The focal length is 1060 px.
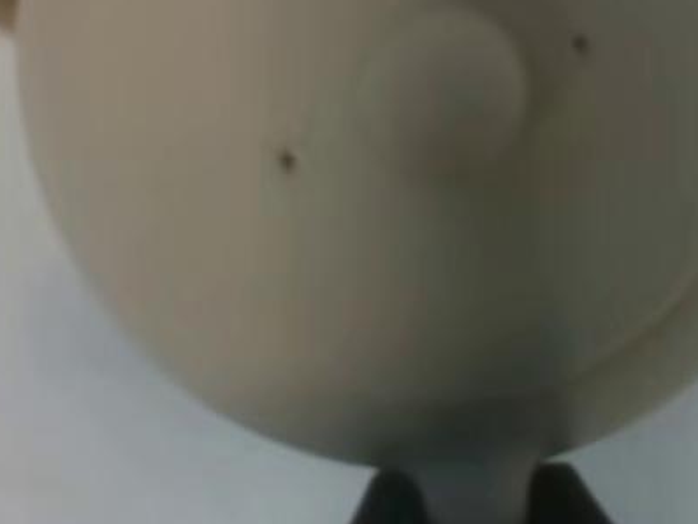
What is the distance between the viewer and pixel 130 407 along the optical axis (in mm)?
214

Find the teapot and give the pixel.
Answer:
(428, 122)

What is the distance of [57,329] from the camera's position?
0.208 meters

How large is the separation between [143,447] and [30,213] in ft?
0.167

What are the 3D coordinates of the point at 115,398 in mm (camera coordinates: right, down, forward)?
(-46, 27, 213)

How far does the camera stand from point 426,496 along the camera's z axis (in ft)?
0.361

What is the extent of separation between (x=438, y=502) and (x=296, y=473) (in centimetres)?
11.9

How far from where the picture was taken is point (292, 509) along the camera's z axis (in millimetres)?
226

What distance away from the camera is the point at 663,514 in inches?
9.93

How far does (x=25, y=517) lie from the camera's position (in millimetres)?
209

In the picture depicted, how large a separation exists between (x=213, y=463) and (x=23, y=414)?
0.038 m

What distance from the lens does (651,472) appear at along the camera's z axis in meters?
0.250

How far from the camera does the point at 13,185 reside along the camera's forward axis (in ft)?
0.663

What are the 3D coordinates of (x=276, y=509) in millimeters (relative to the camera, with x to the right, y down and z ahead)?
(-15, 52, 225)
